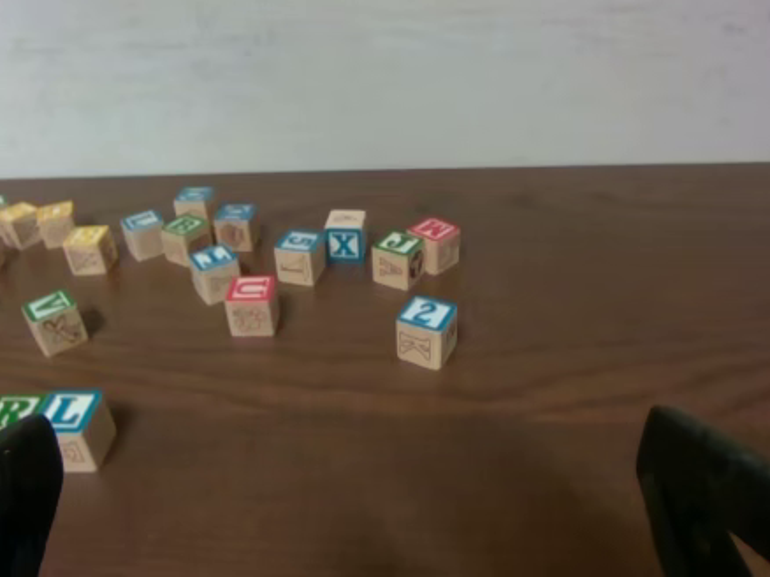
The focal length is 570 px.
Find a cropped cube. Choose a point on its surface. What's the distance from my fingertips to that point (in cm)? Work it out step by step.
Where the fingertips would meet: at (337, 467), depth ~ 9.5 cm
Cropped cube: at (299, 250), depth ~ 42.4 cm
Forward = object depth - fingertip depth = 42.4 - 9.5 = 32.9 cm
Right of the fingertips ~ -2.9 cm
Down from the fingertips ~ -4.0 cm
Total distance = sqrt(forward**2 + right**2 + down**2) = sqrt(32.9**2 + (-2.9)**2 + (-4.0)**2) = 33.3 cm
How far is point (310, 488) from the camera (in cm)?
28.3
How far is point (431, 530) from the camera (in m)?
0.259
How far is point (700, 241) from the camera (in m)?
0.449
